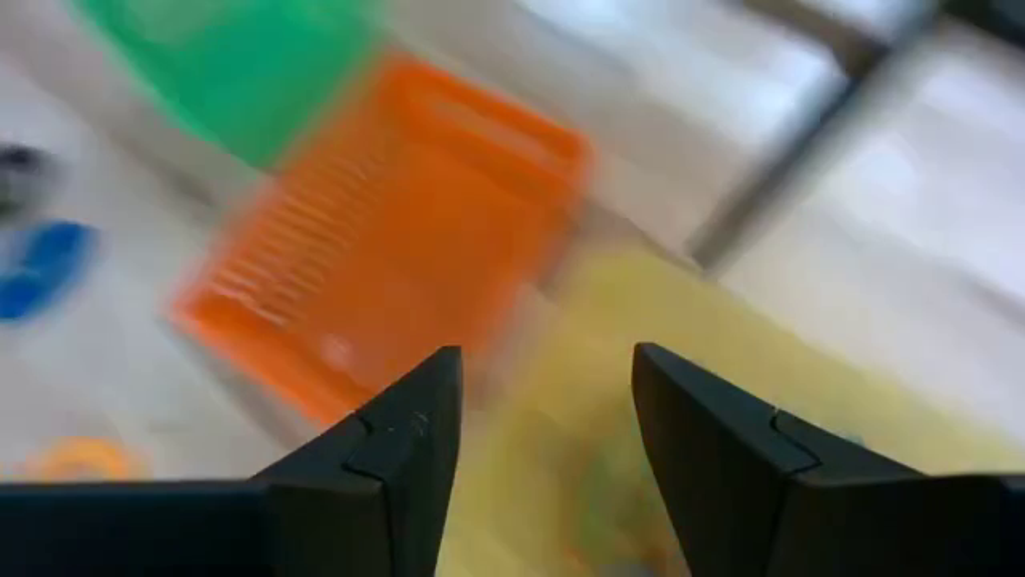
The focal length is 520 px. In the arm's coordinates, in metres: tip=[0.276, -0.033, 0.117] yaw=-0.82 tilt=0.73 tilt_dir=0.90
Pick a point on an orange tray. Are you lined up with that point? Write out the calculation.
Orange tray: pixel (378, 257)
Spot straight below the gripper: (570, 434)
Offset right in the picture ≈ -0.094 m
Offset up in the picture ≈ 0.087 m
Picture right, in the arm's axes = (cos(yaw), sin(yaw)) = (cos(-0.82), sin(-0.82)) = (0.682, -0.731)
Picture up, in the arm's axes = (-sin(yaw), cos(yaw)) = (0.731, 0.682)
Move = offset right × picture right + offset up × picture up = -0.094 × (0.682, -0.731) + 0.087 × (0.731, 0.682) = (-0.001, 0.128) m
Target = tip + move = (0.276, -0.033) + (-0.001, 0.128) = (0.275, 0.095) m
Distance to move = √((-0.001)² + 0.128²) = 0.128 m
Lined up (within 0.02 m)? 0.128 ≥ 0.02, so no
